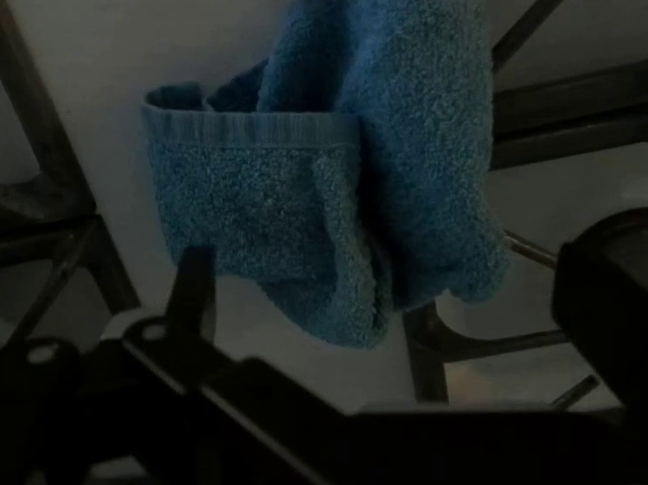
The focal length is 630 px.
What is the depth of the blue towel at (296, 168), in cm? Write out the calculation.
True size ≈ 14.3 cm
Endpoints: (156, 195), (490, 132)
Size in pixels = √((490 - 156)² + (195 - 132)²) = 340 px
Distance = focal length · true size / size in pixels = 630 · 14.3 / 340 = 26.5 cm
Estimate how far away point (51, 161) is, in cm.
30.9
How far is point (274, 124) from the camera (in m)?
0.251
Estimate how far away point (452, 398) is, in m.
0.397
